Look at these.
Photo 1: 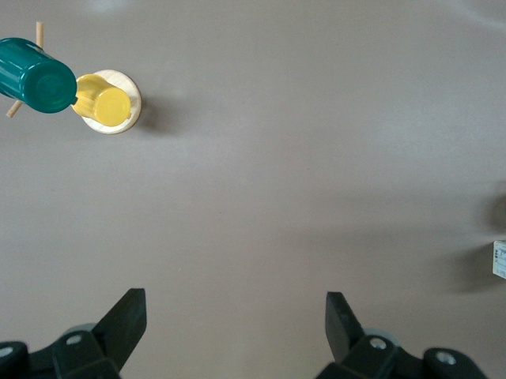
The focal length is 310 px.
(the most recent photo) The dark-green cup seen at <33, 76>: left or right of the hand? left
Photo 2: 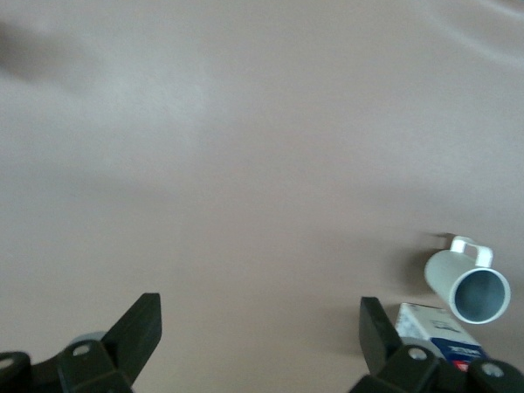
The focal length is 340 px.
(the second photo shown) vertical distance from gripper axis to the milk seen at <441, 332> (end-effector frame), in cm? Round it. down by 18
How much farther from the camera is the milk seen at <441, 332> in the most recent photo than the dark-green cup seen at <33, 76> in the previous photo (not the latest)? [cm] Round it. 14
